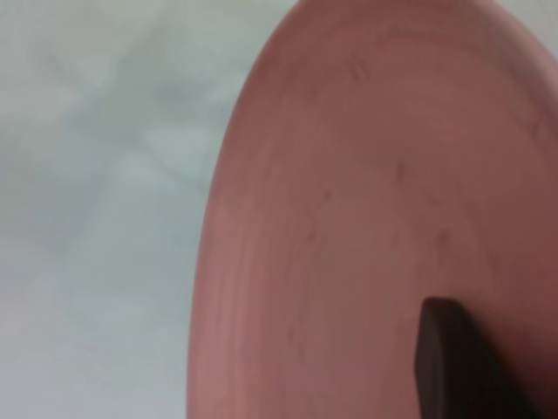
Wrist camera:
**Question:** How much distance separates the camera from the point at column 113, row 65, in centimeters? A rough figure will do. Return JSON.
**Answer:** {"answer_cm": 40}

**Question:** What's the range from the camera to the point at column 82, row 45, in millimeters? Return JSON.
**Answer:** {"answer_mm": 403}

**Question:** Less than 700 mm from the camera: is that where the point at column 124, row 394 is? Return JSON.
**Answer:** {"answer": true}

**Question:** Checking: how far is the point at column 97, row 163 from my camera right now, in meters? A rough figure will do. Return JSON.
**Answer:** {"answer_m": 0.37}

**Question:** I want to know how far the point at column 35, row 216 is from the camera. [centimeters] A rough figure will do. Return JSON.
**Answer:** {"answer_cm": 35}

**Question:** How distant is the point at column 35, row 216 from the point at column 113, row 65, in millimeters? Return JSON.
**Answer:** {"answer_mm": 128}

